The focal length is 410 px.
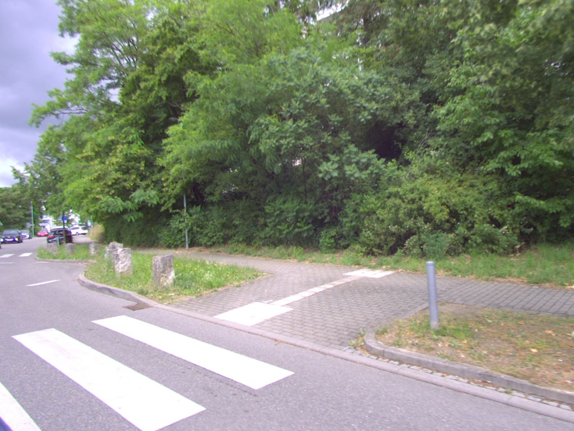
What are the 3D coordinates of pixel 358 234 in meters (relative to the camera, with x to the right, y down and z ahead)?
(2.13, 0.53, 11.86)

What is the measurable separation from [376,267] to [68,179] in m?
22.0

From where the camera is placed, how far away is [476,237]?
8.77 meters

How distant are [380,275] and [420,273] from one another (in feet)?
2.66

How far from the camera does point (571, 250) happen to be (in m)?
7.80

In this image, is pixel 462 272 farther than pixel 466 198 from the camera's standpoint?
No

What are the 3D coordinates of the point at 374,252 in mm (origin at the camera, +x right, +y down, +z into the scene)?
(2367, 976, 10797)

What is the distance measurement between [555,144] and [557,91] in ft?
15.9

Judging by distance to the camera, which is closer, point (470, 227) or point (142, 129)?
point (470, 227)

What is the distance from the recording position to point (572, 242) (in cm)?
841

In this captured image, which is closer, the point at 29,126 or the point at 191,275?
the point at 191,275

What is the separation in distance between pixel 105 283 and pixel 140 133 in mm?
14072

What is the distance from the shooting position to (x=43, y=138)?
31396 mm

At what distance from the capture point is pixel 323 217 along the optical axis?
42.3 ft

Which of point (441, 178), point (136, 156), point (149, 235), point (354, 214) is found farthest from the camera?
point (149, 235)

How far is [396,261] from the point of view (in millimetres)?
9088

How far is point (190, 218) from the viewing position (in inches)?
732

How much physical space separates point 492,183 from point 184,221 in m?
13.0

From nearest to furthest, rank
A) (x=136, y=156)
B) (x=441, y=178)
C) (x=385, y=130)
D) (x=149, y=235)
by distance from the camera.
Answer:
1. (x=441, y=178)
2. (x=385, y=130)
3. (x=136, y=156)
4. (x=149, y=235)

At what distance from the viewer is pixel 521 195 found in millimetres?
8172

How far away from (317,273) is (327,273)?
0.20m

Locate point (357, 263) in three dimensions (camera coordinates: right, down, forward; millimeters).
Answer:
(1666, 1107, 9482)

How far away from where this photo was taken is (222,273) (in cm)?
908
